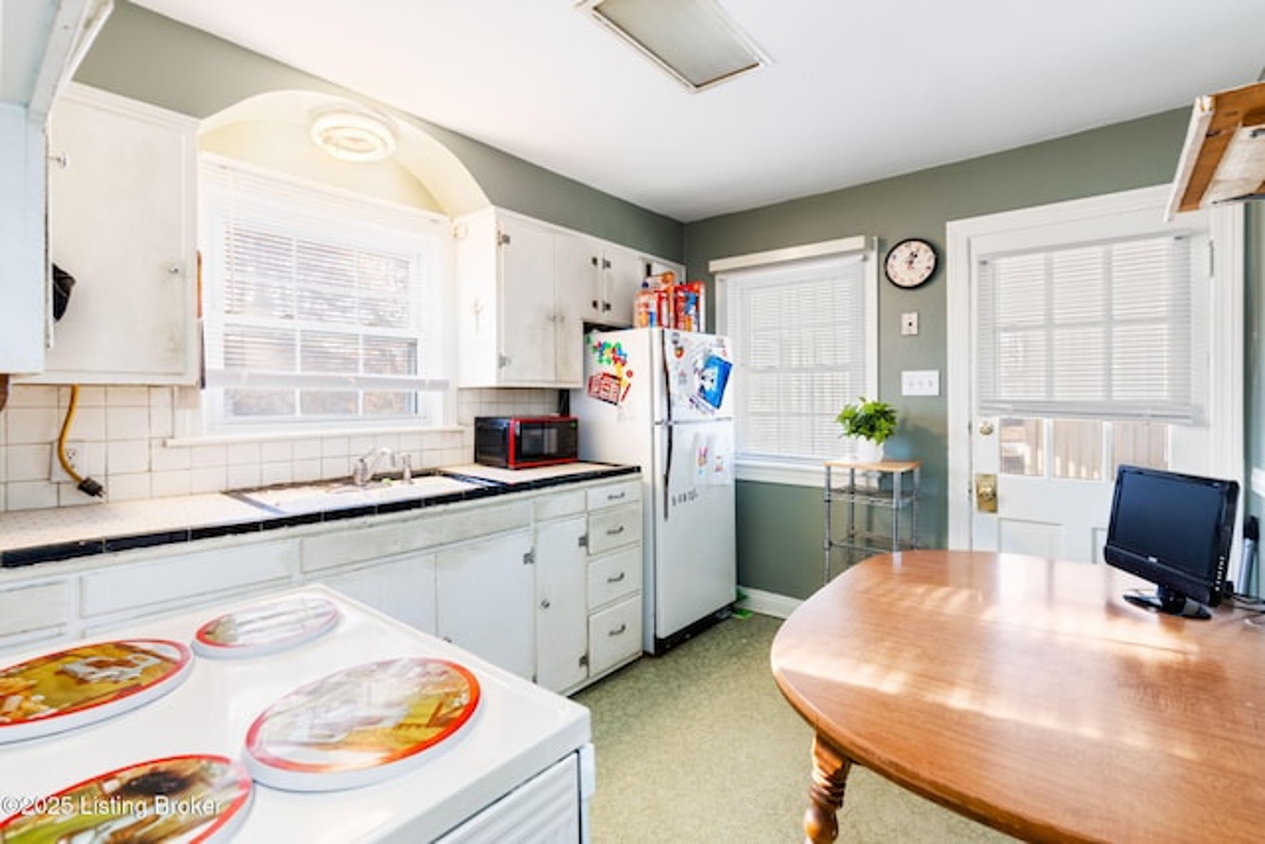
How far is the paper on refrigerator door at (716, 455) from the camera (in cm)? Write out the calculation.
Opposite edges: (714, 433), (714, 485)
True span ≈ 29.2 cm
Span in the image = 485 − 433 = 52 px
Focal length ≈ 600 px
Distance = focal length × true span / span in the image = 600 × 29.2 / 52 = 336.9 cm
